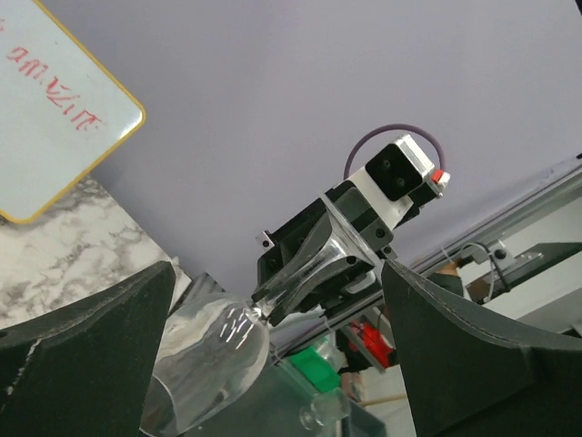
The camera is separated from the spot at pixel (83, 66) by 0.589 m.
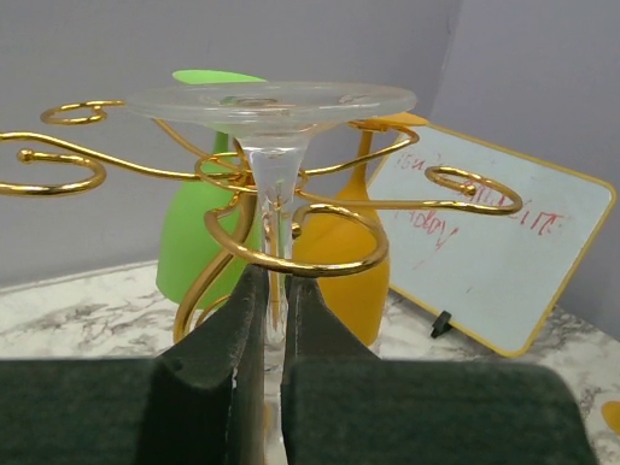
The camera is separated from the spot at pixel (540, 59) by 0.812 m.
